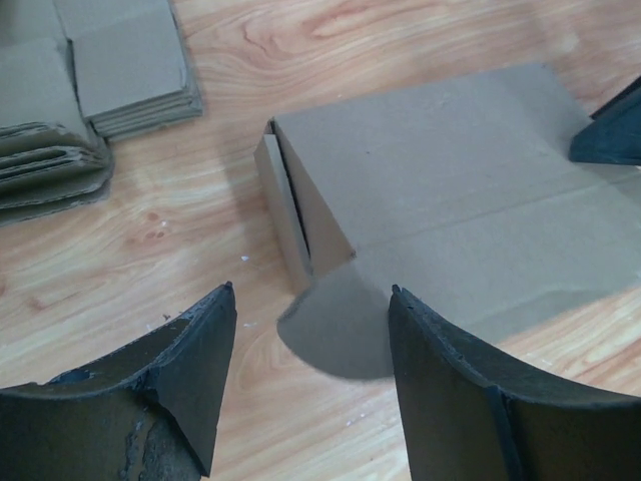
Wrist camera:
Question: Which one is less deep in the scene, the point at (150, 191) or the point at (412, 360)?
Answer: Comparing the point at (150, 191) and the point at (412, 360), the smaller distance from the camera belongs to the point at (412, 360).

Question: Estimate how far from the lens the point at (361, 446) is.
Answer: In camera coordinates, the point at (361, 446) has a depth of 26.5 cm.

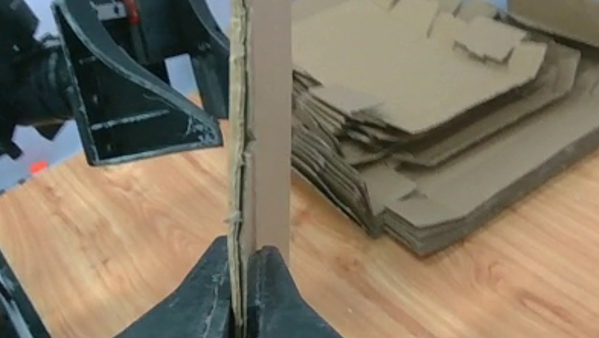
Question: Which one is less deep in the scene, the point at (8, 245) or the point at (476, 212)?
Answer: Comparing the point at (8, 245) and the point at (476, 212), the smaller distance from the camera belongs to the point at (476, 212).

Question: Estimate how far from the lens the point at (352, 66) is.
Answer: In camera coordinates, the point at (352, 66) has a depth of 84.5 cm.

